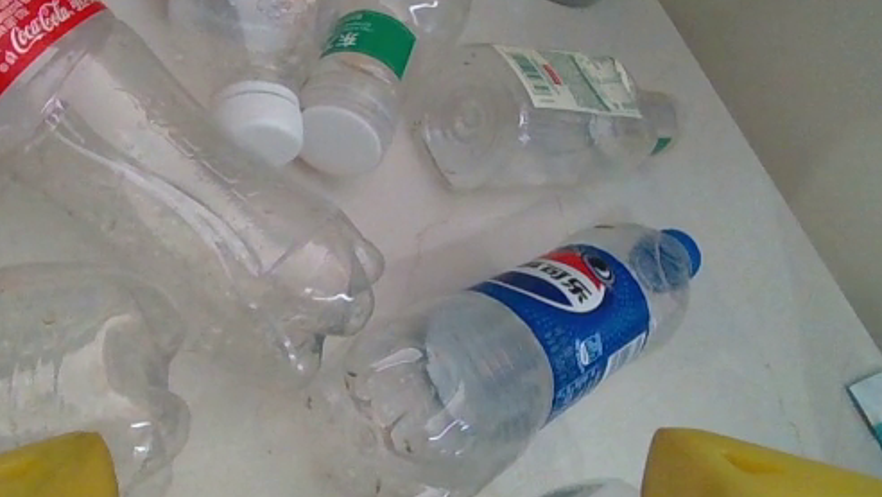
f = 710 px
Is the red-labelled bottle at pixel (79, 108) sitting left or right of the blue-labelled bottle at pixel (510, 350) in the photo?
left
Considering only the vertical axis of the image, is the red-labelled bottle at pixel (79, 108) down or up from the blue-labelled bottle at pixel (510, 350)?
up
Say the robot moves its gripper 5 centimetres forward in the direction it's pointing. Would the fingertips end up past where they'd be level with the red-labelled bottle at pixel (79, 108)?
no
